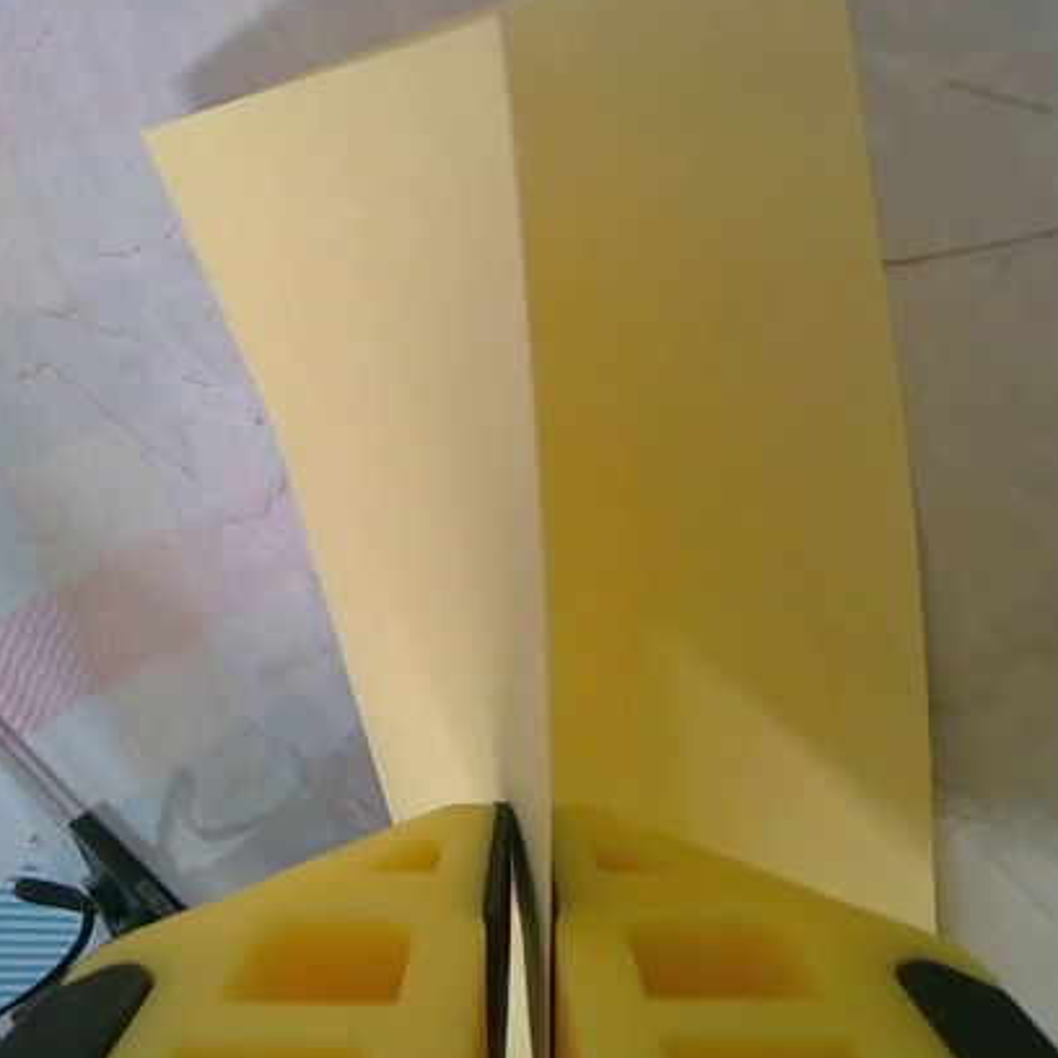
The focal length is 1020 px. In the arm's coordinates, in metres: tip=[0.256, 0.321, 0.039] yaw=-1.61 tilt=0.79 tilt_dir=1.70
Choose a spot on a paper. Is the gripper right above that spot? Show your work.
Paper: at (717, 564)
Where the gripper would land: (673, 716)
Error right in the image ≈ 0.002 m
Error up in the image ≈ 0.021 m
Image right, in the arm's axes = (cos(yaw), sin(yaw)) = (cos(-1.61), sin(-1.61)) = (-0.039, -0.999)
Image up, in the arm's axes = (-sin(yaw), cos(yaw)) = (0.999, -0.039)
Move = error right × image right + error up × image up = 0.002 × (-0.039, -0.999) + 0.021 × (0.999, -0.039) = (0.021, -0.003) m
Target = tip + move = (0.256, 0.321) + (0.021, -0.003) = (0.277, 0.318) m
Length of the move = √(0.021² + (-0.003)²) = 0.021 m
Lined up (within 0.02 m)? 0.021 ≥ 0.02, so no
